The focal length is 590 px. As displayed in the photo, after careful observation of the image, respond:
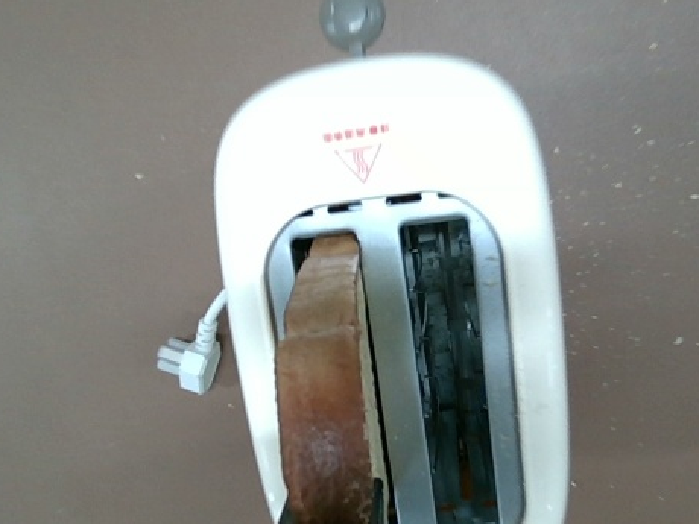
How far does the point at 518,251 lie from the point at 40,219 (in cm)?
33.6

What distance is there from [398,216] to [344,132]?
0.04 metres

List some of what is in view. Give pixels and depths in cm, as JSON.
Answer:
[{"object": "white plug", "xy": [189, 359], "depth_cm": 38.3}, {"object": "grey lever knob", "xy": [351, 15], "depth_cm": 22.4}]

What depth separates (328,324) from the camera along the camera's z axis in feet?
0.48

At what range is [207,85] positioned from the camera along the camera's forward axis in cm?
37.9

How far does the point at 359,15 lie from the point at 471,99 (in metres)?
0.06

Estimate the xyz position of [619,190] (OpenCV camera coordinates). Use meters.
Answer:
(0.165, -0.044, 0.355)

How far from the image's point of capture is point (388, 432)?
23.2 cm

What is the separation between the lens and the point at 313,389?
13.2 centimetres

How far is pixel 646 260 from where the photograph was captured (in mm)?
359

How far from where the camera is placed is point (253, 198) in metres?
0.22

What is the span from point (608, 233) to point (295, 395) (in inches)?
11.42

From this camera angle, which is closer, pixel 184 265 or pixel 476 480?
pixel 476 480

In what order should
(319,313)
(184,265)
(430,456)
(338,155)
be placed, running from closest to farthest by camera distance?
(319,313) → (338,155) → (430,456) → (184,265)

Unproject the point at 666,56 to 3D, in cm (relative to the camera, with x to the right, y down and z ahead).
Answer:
(18.5, -12.0, 34.0)

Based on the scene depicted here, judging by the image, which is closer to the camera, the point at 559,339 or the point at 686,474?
the point at 559,339

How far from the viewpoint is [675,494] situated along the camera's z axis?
1.241 ft

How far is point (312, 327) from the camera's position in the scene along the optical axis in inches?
5.68
